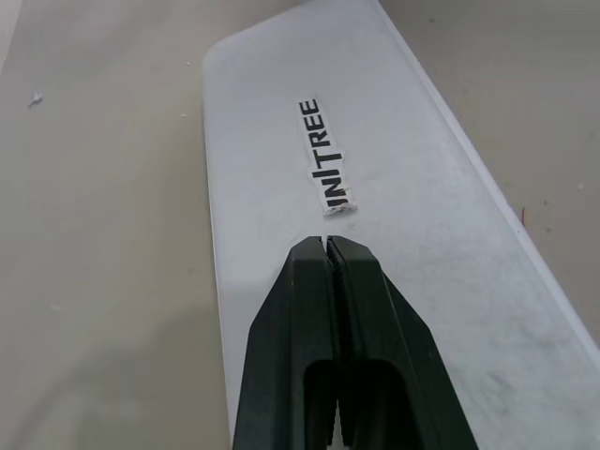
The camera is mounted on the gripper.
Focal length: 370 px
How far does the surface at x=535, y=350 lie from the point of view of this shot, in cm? Approximately 7.8cm
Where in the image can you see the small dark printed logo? x=324, y=156
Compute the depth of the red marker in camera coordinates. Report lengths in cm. No red marker in this image
